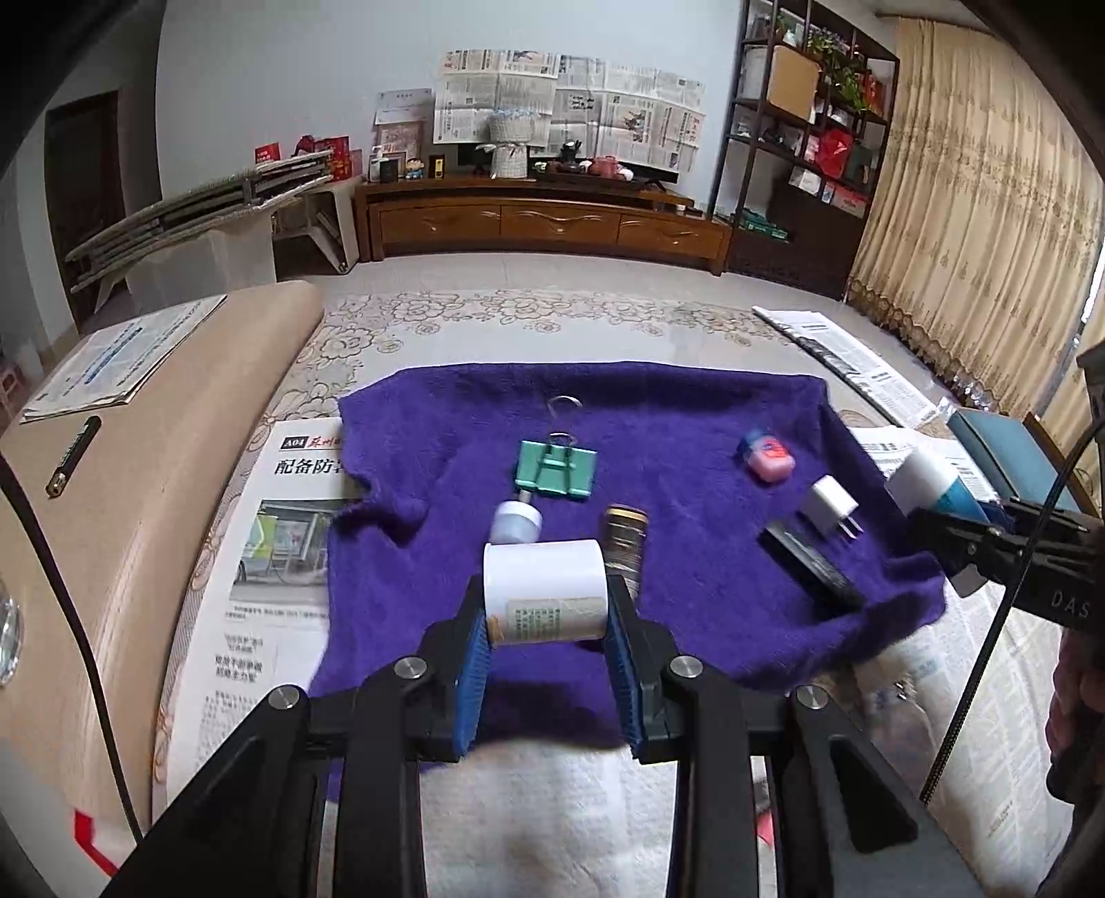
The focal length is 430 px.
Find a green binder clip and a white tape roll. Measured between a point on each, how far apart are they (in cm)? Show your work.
Green binder clip: pixel (550, 469), depth ≈ 23.7 cm
White tape roll: pixel (543, 590), depth ≈ 10.2 cm
Difference across the image ≈ 3.4 cm
Depth difference = 23.7 − 10.2 = 13.5 cm
Straight-line distance = √(difference across the image² + depth difference²) = √(3.4² + 13.5²) = 13.9 cm
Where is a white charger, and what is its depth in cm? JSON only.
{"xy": [827, 506], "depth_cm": 22.3}
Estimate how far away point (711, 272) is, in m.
1.929
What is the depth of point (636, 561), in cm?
20.1
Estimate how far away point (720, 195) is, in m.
1.912
